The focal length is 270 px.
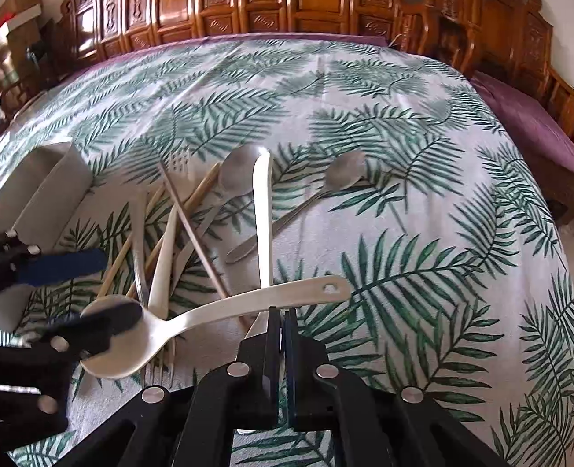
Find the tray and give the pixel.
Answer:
(49, 182)

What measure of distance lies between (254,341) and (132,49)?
5.595 ft

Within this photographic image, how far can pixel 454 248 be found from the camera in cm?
18.6

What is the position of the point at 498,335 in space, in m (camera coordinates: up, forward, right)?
(-0.071, 0.142, 0.155)

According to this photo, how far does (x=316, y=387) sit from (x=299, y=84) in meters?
0.376

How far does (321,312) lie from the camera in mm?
162

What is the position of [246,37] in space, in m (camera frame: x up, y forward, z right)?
(0.841, 0.928, -0.165)

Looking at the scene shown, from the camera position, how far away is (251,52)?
0.456 m

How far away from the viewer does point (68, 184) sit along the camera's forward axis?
206 mm

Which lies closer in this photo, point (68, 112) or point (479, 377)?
point (479, 377)

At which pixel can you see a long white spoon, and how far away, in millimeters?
[262, 216], 153 millimeters

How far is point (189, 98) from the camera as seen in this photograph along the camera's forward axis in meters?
0.340

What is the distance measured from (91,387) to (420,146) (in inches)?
14.51

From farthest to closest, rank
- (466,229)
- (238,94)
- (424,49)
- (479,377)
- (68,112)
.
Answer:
(424,49) > (68,112) > (238,94) > (466,229) > (479,377)

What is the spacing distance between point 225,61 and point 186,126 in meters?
0.238

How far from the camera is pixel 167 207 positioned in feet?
0.712

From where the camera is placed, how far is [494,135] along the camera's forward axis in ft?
0.963

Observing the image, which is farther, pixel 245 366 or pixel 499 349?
pixel 499 349

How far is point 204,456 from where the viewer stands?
43 mm

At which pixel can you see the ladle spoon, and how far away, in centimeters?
[239, 305], 12.6 centimeters
